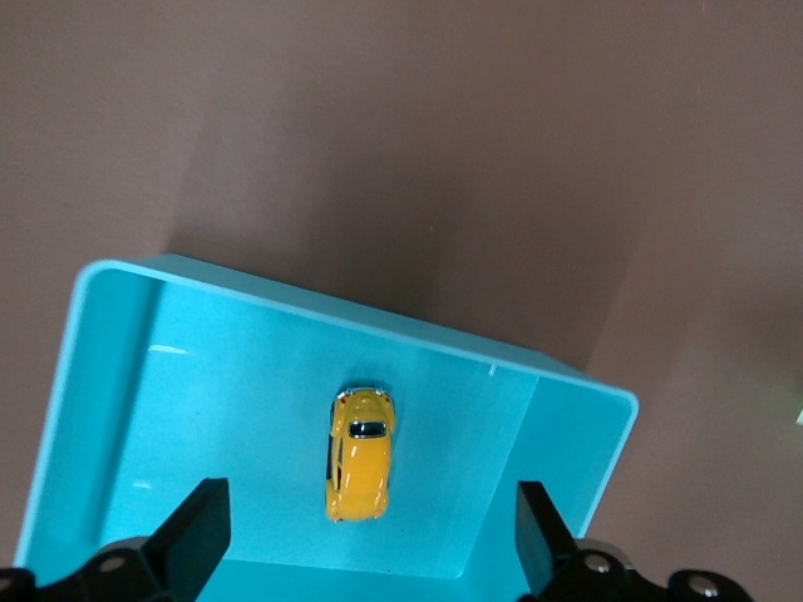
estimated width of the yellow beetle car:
4.5 cm
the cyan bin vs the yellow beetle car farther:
The yellow beetle car
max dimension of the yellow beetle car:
10.2 cm
